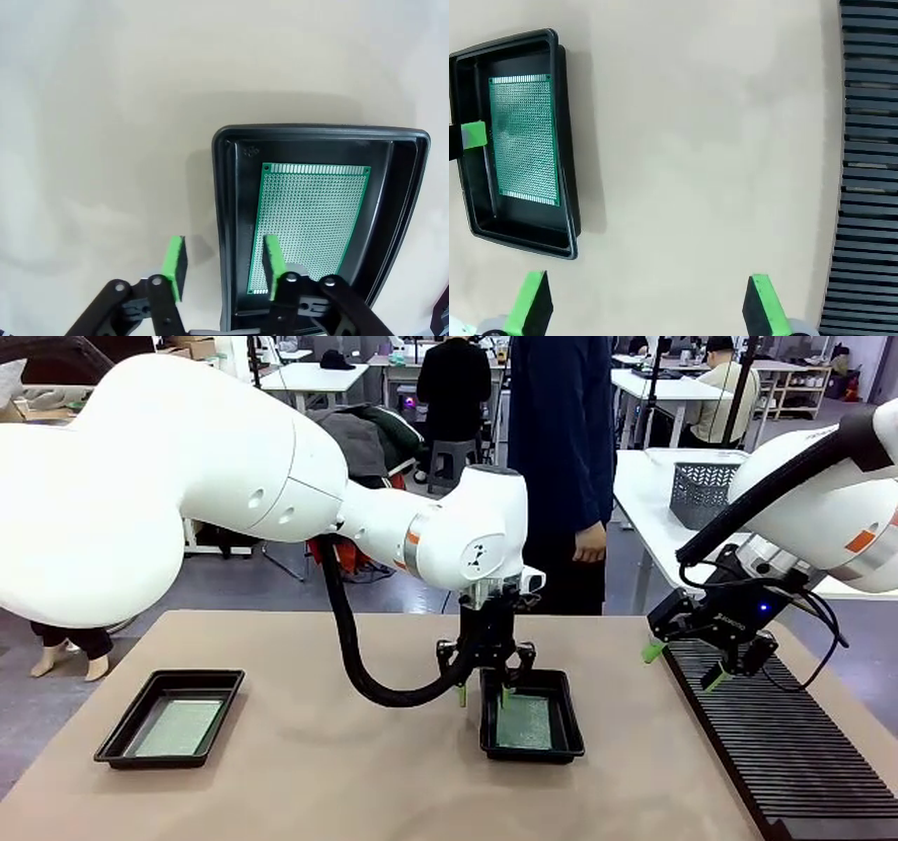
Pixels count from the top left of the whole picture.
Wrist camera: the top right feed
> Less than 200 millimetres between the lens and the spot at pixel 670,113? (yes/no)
No
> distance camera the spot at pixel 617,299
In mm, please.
Approx. 326 millimetres
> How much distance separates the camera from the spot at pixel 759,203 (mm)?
Approx. 253 millimetres
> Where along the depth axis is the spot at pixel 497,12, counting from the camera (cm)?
Approx. 29.3 centimetres
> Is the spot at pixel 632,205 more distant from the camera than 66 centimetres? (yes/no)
No
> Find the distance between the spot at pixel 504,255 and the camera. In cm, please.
Approx. 37.4 centimetres
